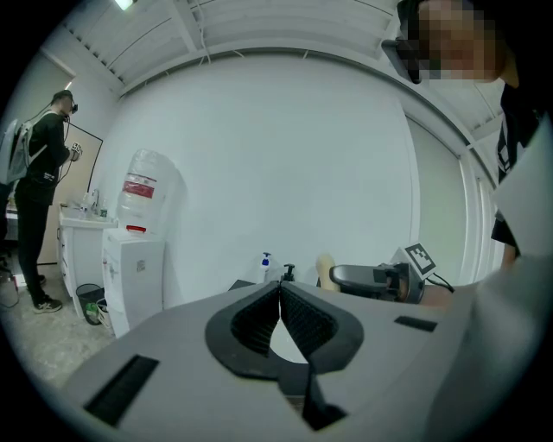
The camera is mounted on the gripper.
Does the camera see point (252, 109) from a shorter distance than point (334, 227)?

nope

Is the camera more than 300 mm away from point (261, 209)?

yep

Between point (184, 111) and point (351, 136), which is further from where the shot was taken?

point (184, 111)

What's the length of the vector from point (219, 180) to point (184, 111)?

approximately 780 mm

Point (219, 180) is how far from the camera?

approximately 653 mm

Depth estimate for point (317, 105), please.

approximately 666 mm

Estimate how far point (351, 136) lies from point (334, 227) in the physical scene.

approximately 550 mm

